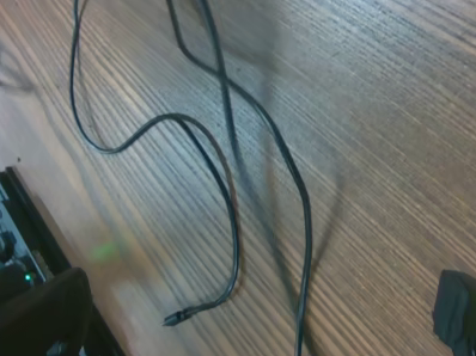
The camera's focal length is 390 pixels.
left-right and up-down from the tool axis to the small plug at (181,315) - 2.5in to the left; 5.9in down
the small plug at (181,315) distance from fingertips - 8.1in
